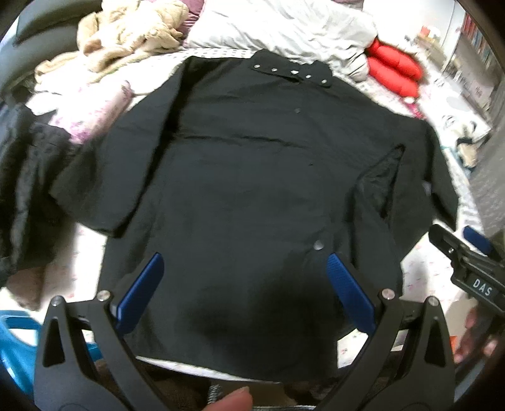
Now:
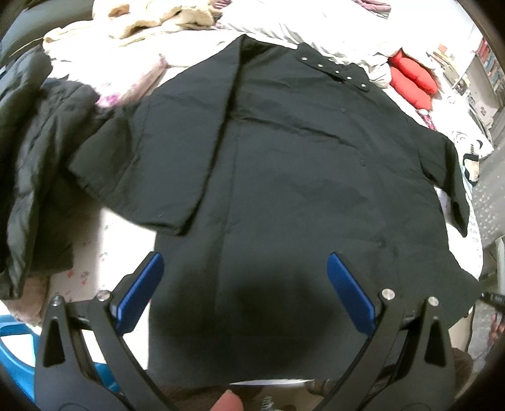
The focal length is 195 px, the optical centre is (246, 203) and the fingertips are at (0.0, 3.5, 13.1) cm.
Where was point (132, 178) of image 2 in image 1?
[94, 197]
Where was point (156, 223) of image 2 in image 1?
[100, 228]
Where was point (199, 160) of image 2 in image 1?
[136, 179]
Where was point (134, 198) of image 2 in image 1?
[93, 211]
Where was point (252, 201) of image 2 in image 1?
[174, 210]
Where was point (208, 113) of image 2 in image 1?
[148, 138]
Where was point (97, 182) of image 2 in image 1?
[67, 202]
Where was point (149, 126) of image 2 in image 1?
[108, 154]
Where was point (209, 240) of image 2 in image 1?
[134, 242]
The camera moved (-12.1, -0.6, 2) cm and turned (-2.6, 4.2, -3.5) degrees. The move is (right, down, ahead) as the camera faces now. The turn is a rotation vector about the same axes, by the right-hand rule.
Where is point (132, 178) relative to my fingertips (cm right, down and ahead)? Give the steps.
In image 1: (94, 197)
Lens distortion: too large to triangulate
Depth ≈ 19.3 cm
Right of the camera ≈ -12.9 cm
Down from the camera ≈ -2.8 cm
Offset = (right, down, depth) - fingertips = (-12.9, -2.8, 19.3) - (0.0, 3.5, 13.1) = (-12.9, -6.3, 6.2) cm
If I closed now, would that point be between the fingertips? no
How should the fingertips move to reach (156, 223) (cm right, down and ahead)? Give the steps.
In image 1: (100, 228)
Lens distortion: too large to triangulate
Depth ≈ 17.7 cm
Right of the camera ≈ -8.9 cm
Down from the camera ≈ 1.9 cm
Offset = (right, down, depth) - fingertips = (-8.9, 1.9, 17.7) - (0.0, 3.5, 13.1) = (-8.9, -1.6, 4.6) cm
If I closed now, would that point be between the fingertips? no
